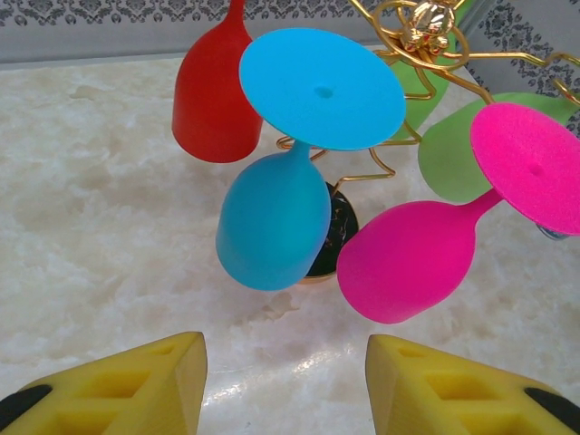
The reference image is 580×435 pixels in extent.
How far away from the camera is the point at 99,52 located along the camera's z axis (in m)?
0.547

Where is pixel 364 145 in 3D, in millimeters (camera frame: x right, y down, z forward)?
(32, -30, 141)

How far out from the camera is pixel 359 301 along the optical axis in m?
0.276

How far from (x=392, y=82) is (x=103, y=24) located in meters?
0.525

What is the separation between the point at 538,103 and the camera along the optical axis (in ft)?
0.827

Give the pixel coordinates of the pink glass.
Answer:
(408, 263)

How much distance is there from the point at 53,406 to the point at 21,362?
14.42 inches

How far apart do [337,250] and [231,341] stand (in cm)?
16.9

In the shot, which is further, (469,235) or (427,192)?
(427,192)

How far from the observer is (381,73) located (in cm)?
16.5

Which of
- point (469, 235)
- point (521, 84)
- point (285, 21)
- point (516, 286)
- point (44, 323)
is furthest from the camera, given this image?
point (521, 84)

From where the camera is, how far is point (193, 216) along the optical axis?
450mm

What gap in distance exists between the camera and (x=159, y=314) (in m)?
0.387

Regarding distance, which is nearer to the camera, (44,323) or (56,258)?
(44,323)

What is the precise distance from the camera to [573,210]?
0.155 metres

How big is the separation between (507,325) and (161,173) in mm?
512

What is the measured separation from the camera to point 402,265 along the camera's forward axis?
0.232 meters

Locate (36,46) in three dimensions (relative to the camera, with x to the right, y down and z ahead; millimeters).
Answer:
(-356, -250, 508)

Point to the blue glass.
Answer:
(272,217)
